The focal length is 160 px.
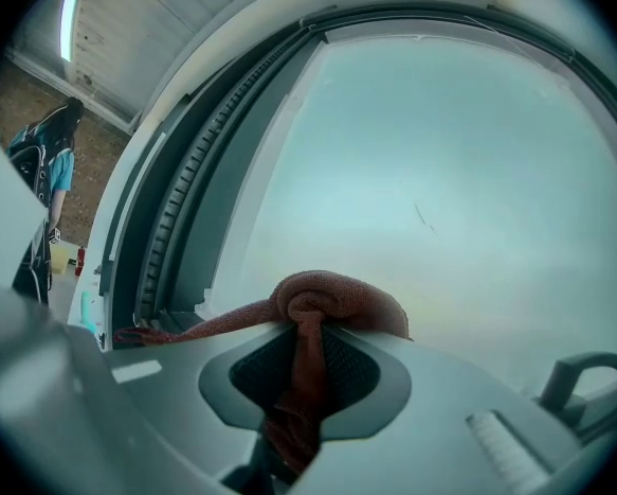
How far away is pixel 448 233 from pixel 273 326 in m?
0.148

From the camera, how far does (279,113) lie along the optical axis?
234 millimetres

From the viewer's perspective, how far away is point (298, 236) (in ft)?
0.525

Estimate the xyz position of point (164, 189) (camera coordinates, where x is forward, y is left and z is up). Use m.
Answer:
(0.153, 0.180, 0.072)

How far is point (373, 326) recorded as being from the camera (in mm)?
88

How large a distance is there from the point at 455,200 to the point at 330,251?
12.1cm

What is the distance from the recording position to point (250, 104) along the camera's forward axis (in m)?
0.186

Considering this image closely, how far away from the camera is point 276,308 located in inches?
4.09

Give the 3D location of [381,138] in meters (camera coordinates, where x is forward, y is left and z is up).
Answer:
(0.148, -0.081, 0.121)

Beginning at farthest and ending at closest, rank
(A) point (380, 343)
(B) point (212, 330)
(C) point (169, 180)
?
(C) point (169, 180)
(B) point (212, 330)
(A) point (380, 343)

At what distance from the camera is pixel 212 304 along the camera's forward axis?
0.189m

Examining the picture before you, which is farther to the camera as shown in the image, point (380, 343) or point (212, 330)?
point (212, 330)

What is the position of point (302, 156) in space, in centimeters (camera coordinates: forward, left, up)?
(18.7, 0.8, 11.6)

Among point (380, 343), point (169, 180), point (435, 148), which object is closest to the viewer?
point (380, 343)

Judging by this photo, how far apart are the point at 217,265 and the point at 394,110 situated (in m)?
0.308

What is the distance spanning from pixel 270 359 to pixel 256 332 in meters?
0.017

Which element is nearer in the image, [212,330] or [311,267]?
[212,330]

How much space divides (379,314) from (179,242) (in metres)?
0.209

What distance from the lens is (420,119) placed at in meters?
0.133

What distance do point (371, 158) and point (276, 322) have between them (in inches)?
6.83

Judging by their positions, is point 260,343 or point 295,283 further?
point 295,283

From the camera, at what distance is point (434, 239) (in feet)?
0.357

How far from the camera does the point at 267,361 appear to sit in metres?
0.070
